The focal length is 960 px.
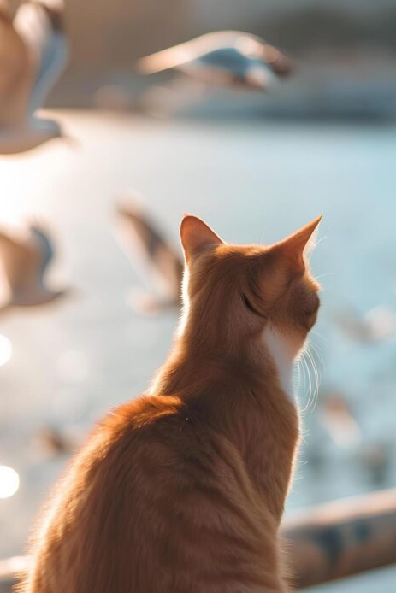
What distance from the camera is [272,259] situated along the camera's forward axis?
1.11 m

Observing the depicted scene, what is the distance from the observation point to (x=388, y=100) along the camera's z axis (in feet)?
57.6

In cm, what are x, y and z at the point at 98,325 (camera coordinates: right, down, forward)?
(-101, 30, 983)

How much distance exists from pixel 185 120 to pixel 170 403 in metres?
12.0

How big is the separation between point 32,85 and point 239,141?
16.9 m

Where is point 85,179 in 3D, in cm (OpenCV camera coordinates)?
(-191, -199, 1670)

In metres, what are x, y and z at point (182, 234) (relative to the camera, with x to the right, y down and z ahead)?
(-0.02, -0.08, 1.24)

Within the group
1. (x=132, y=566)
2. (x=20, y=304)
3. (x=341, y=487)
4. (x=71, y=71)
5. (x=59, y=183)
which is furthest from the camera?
(x=59, y=183)

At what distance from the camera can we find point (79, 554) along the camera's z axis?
0.90 meters

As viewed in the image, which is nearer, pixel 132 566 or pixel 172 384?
pixel 132 566

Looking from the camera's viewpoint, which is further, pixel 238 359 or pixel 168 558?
pixel 238 359

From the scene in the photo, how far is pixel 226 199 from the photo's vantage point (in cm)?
1238

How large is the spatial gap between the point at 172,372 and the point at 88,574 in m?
0.28

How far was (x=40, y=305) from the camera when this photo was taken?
9.78 feet

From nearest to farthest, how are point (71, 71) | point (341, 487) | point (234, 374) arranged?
point (234, 374), point (341, 487), point (71, 71)

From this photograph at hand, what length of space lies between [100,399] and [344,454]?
7.02 ft

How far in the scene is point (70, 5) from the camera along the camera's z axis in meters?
9.24

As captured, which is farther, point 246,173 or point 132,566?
point 246,173

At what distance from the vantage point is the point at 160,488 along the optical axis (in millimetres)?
898

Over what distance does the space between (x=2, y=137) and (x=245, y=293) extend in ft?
1.82

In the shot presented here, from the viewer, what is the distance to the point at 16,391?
8323 mm

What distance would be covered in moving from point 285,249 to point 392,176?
2036cm

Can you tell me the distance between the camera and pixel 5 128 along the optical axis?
1.53 meters
